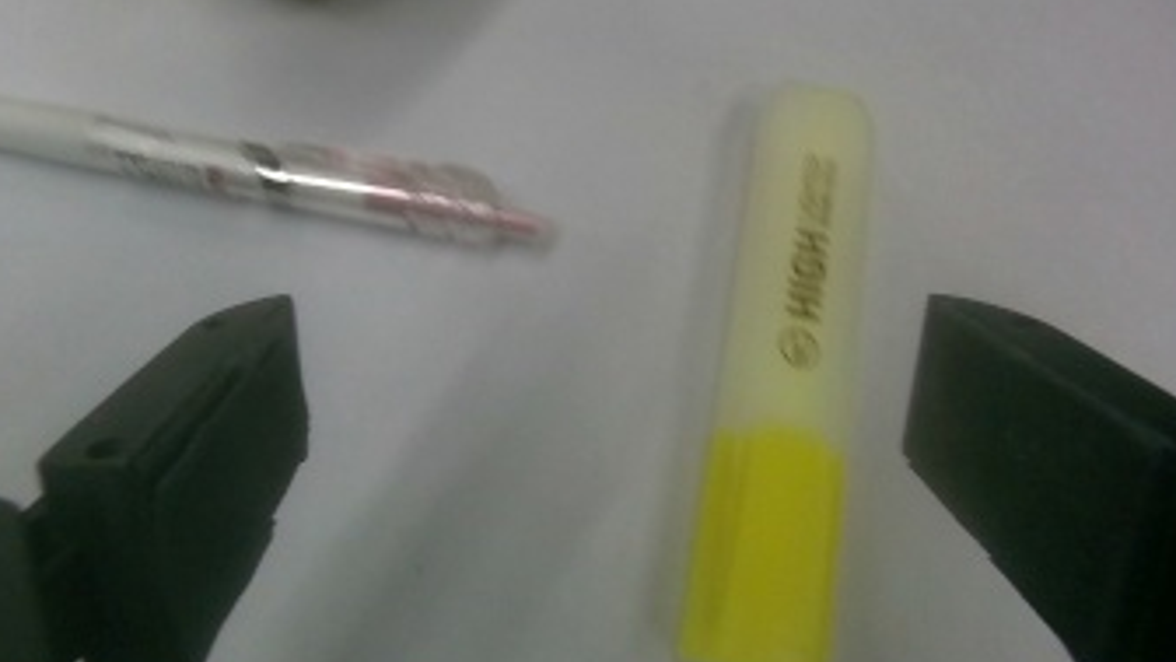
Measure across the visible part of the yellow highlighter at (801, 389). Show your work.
Physical size ≈ 2.5 cm
Edges: (720, 382), (852, 395)
Size in pixels = √((852 - 720)² + (395 - 382)²) = 133 px
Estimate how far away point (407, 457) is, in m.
0.14
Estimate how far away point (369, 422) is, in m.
0.15
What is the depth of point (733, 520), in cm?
13.1
